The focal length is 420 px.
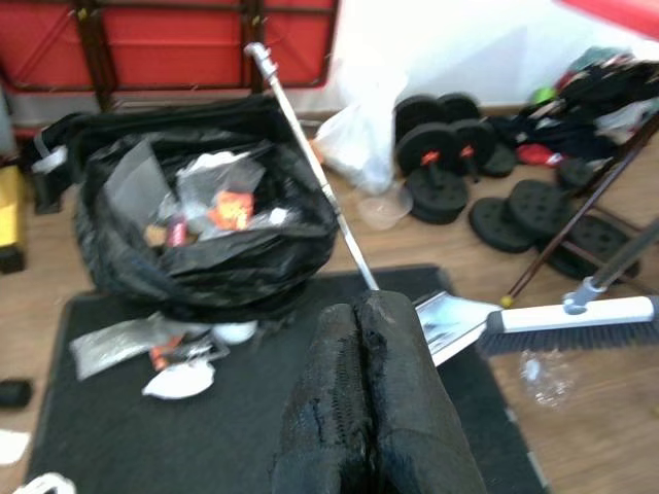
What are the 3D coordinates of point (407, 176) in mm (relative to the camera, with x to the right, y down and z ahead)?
(223, -212, 1266)

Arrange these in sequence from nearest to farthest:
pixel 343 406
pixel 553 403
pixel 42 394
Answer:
pixel 343 406, pixel 42 394, pixel 553 403

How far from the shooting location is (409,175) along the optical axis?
1223 mm

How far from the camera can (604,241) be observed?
1.117 meters

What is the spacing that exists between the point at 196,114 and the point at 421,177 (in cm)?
64.8

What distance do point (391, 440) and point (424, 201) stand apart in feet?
3.693

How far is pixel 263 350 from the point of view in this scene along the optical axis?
0.863 m

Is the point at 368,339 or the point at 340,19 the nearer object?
the point at 368,339

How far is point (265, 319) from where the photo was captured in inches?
34.04

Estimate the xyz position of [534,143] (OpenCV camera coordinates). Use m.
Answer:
(0.720, -0.367, 1.480)

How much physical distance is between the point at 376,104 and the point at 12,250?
942 millimetres

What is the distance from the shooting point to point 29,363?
78.4cm

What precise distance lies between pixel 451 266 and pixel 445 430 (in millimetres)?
1080

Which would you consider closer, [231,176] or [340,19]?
[231,176]

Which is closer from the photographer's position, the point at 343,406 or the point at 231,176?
the point at 343,406

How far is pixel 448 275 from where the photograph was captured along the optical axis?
42.26 inches

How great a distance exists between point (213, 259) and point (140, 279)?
12.6cm

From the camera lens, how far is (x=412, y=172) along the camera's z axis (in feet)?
4.039

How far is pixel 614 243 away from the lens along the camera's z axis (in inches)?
44.09

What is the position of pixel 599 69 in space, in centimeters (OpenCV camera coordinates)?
(93.3, -62.1, 144.8)

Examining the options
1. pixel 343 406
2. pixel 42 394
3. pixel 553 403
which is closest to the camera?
pixel 343 406

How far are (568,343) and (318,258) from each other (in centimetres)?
46.8

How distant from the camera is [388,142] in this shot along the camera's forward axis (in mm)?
1175
